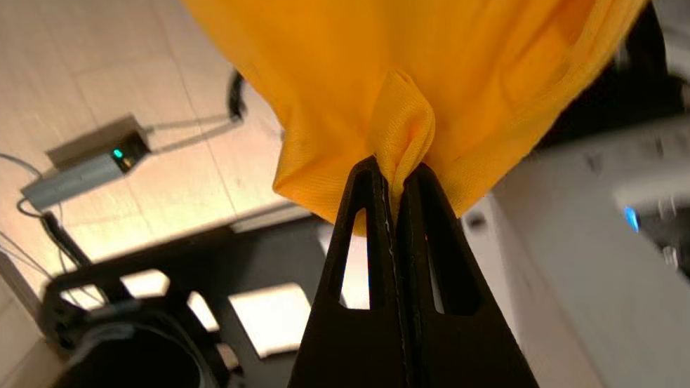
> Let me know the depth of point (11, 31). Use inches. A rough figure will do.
About 35 inches
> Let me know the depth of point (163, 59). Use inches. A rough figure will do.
About 35 inches
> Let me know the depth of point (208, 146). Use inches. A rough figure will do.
About 40 inches
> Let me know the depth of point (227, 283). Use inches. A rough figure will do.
About 13 inches
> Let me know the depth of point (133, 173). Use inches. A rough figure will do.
About 41 inches
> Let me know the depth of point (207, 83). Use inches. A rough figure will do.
About 37 inches
